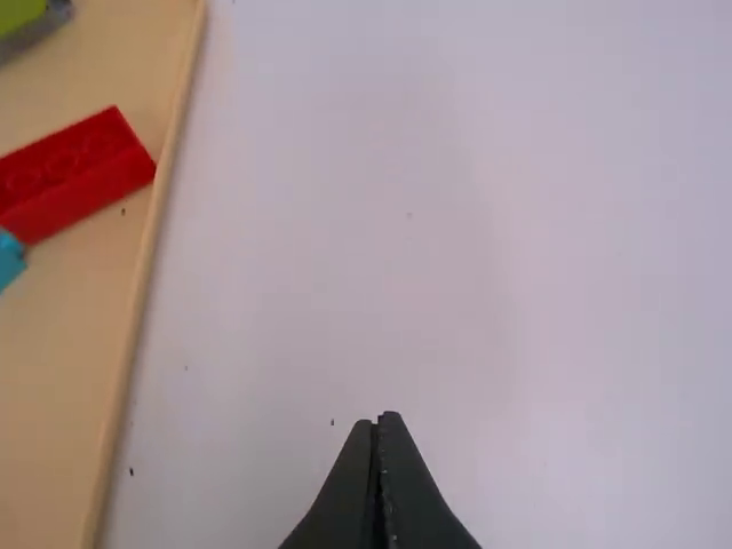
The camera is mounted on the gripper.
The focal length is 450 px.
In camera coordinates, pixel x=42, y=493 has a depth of 15.6 cm.
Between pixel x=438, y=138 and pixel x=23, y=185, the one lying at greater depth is pixel x=438, y=138.
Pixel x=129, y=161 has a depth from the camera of 19.5 cm.
